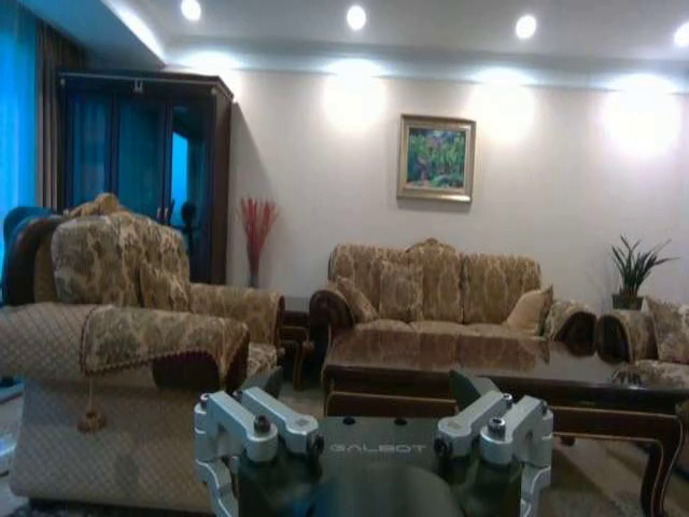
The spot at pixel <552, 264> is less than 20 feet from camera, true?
Yes.

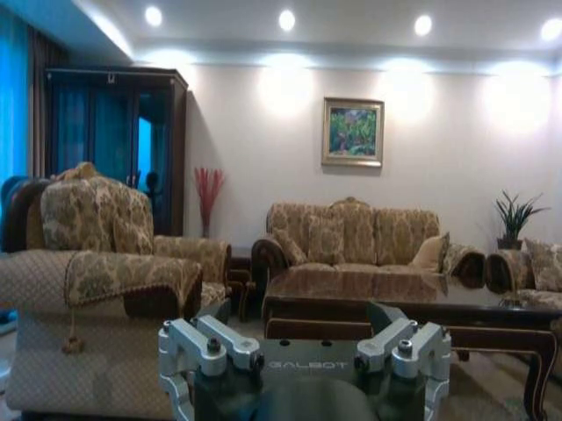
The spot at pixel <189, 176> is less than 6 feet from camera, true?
No.

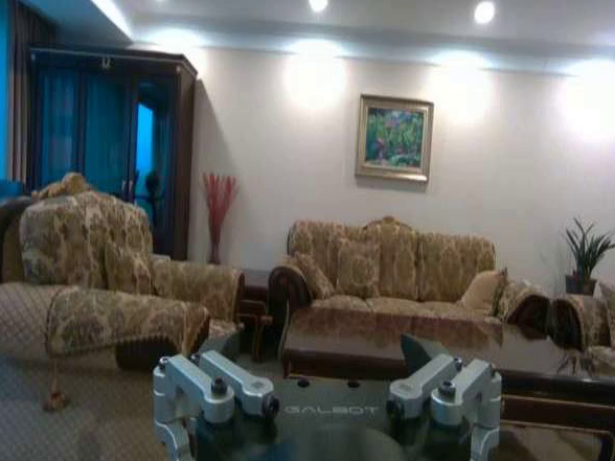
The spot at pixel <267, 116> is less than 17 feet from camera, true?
Yes.

